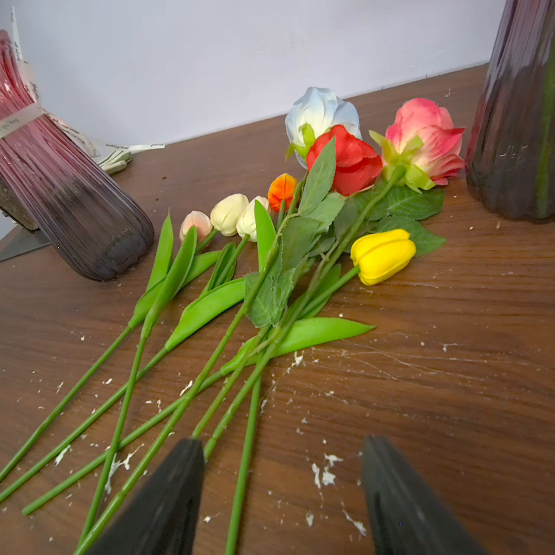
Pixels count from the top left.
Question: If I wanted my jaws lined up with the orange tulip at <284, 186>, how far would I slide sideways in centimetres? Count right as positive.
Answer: +1.4

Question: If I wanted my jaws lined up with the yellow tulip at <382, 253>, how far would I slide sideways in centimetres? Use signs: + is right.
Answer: +8.0

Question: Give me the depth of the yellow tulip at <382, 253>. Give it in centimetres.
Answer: 22.2

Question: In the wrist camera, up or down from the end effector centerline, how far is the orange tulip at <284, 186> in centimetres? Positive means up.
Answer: +2.5

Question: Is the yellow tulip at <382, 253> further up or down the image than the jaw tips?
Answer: up

